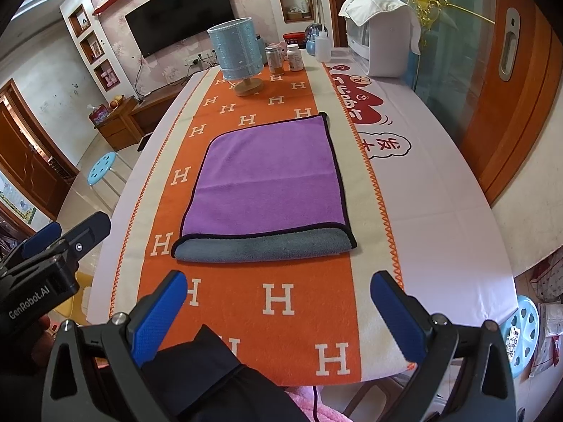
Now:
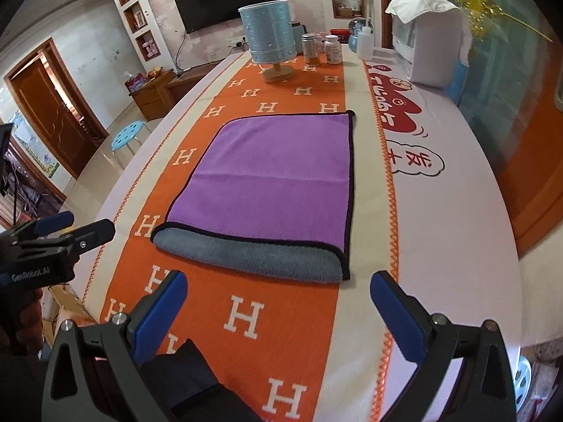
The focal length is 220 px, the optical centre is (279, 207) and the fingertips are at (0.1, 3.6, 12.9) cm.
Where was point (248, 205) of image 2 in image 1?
[257, 206]
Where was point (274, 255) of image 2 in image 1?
[292, 241]
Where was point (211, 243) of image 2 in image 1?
[233, 244]
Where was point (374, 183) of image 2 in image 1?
[356, 170]
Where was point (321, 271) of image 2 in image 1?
[333, 244]
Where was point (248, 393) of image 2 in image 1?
[301, 363]
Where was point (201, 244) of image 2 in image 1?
[224, 247]
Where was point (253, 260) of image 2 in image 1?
[275, 249]
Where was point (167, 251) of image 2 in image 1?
[190, 261]
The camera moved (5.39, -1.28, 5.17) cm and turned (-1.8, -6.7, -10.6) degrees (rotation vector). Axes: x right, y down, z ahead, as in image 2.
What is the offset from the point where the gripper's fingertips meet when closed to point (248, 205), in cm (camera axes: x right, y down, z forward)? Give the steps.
Same point in image 1: (257, 206)
Lens distortion: small
With the camera's turn undone = (257, 206) rotated by (1.8, 6.7, 10.6) degrees = (284, 197)
Disparity in x = 284 − 248 = 36 px
Pixels from centre = 284 − 279 = 5 px
Depth = (focal length × move right − pixels from centre × move ahead) / disparity = (220 × 5.39 − 5 × 5.17) / 36 = (1185.8 − 25.85) / 36 = 1159.95 / 36 = 32.2 cm
Right of the camera = (x − centre x) × depth / focal length = (248 − 279) × 32.2 / 220 = -4.5 cm
Down from the camera = (y − centre y) × depth / focal length = (205 − 207) × 32.2 / 220 = -0.3 cm
Offset = (right, down, depth) − fingertips = (-4.5, -0.3, 32.2) − (0.1, 3.6, 12.9) = (-4.6, -3.9, 19.3) cm
Would closing now pinch that exact spot? no
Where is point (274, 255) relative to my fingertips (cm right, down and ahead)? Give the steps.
Same point in image 1: (292, 241)
Lens distortion: small
With the camera's turn undone = (292, 241) rotated by (1.8, 6.7, 10.6) degrees = (312, 239)
Disparity in x = 312 − 274 = 38 px
Pixels from centre = 312 − 279 = 33 px
Depth = (focal length × move right − pixels from centre × move ahead) / disparity = (220 × 5.39 − 33 × 5.17) / 38 = (1185.8 − 170.61) / 38 = 1015.19 / 38 = 26.7 cm
Right of the camera = (x − centre x) × depth / focal length = (274 − 279) × 26.7 / 220 = -0.6 cm
Down from the camera = (y − centre y) × depth / focal length = (255 − 207) × 26.7 / 220 = 5.8 cm
Offset = (right, down, depth) − fingertips = (-0.6, 5.8, 26.7) − (0.1, 3.6, 12.9) = (-0.7, 2.2, 13.8) cm
Would closing now pinch that exact spot? no
